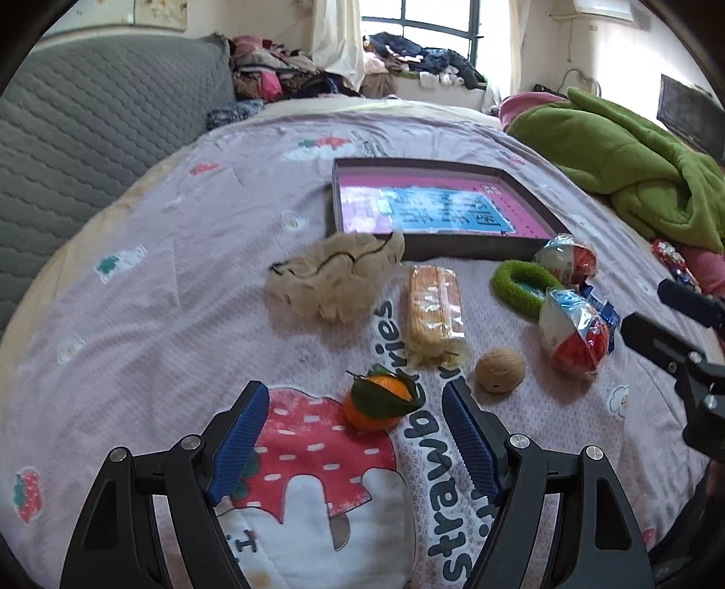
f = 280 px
estimated 3D distance, the bed cover at (181, 281) to the small orange at (373, 405) (inches) ... 9
the bed cover at (181, 281) range from camera (inches) ... 9
the spot at (437, 451) distance from lens (inches) ... 6
